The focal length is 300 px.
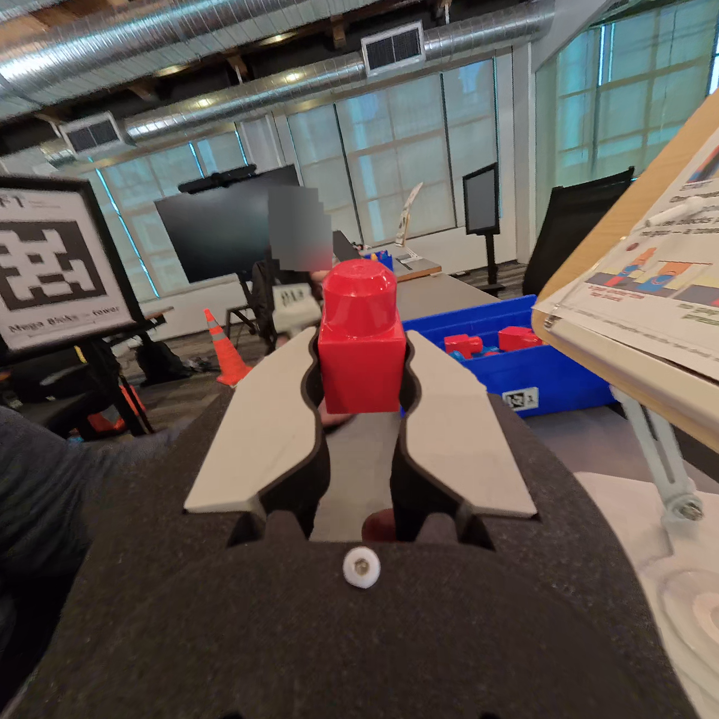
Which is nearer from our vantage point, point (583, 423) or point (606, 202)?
point (583, 423)

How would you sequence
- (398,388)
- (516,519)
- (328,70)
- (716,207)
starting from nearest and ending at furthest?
(516,519)
(398,388)
(716,207)
(328,70)

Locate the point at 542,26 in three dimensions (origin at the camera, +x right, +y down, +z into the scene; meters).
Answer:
(2.054, -3.737, 3.380)

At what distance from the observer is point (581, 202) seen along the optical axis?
1.08m

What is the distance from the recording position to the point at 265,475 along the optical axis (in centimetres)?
6.7

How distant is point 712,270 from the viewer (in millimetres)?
144

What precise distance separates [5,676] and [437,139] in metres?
5.61

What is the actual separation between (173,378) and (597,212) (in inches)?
149.09

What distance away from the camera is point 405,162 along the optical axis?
454.2cm

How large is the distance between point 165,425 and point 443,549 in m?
2.80

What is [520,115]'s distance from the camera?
4.07 meters

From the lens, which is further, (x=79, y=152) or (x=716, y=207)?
(x=79, y=152)

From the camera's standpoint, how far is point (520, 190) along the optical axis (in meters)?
4.46

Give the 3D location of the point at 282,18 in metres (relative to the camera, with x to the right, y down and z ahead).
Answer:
(-0.627, -2.795, 2.470)

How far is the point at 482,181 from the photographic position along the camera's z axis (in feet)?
5.20

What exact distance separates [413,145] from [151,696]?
18.095 feet

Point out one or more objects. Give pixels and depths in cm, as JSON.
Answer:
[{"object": "orange cone", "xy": [225, 350], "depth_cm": 281.7}, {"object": "framed marker sign", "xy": [50, 264], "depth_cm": 57.6}, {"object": "blue bin", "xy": [545, 373], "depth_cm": 35.0}, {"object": "red mega block", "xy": [360, 366], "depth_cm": 11.2}]

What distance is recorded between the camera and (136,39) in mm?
2402
